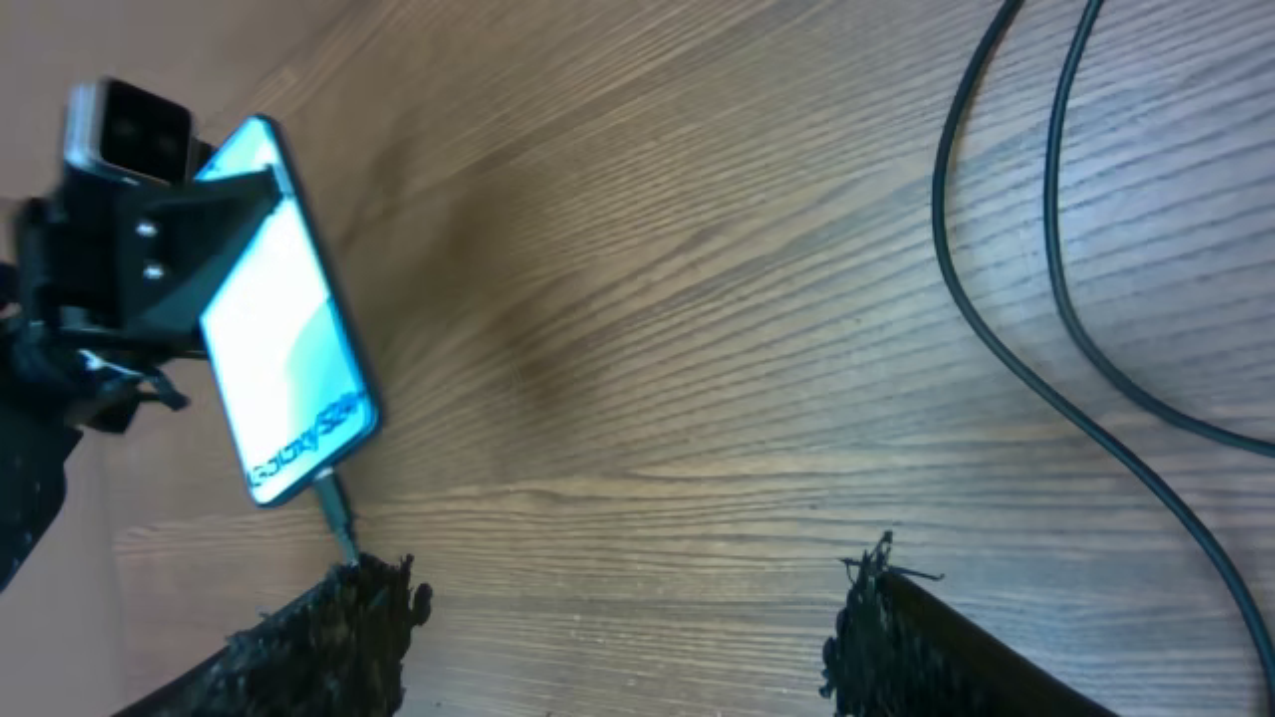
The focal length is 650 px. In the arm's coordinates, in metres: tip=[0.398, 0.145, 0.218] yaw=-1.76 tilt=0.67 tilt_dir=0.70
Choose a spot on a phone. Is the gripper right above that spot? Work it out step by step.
Phone: pixel (299, 399)
Spot straight below the gripper: (900, 423)
Error right in the image ≈ -0.169 m
Error up in the image ≈ 0.016 m
Image right, in the arm's axes = (cos(yaw), sin(yaw)) = (cos(-1.76), sin(-1.76)) = (-0.188, -0.982)
Image up, in the arm's axes = (-sin(yaw), cos(yaw)) = (0.982, -0.188)
Move = error right · image right + error up · image up = -0.169 · (-0.188, -0.982) + 0.016 · (0.982, -0.188) = (0.047, 0.163) m
Target = tip + move = (0.398, 0.145) + (0.047, 0.163) = (0.445, 0.308) m
Length of the move = √(0.047² + 0.163²) = 0.170 m
Lined up (within 0.02 m)? 0.170 ≥ 0.02, so no
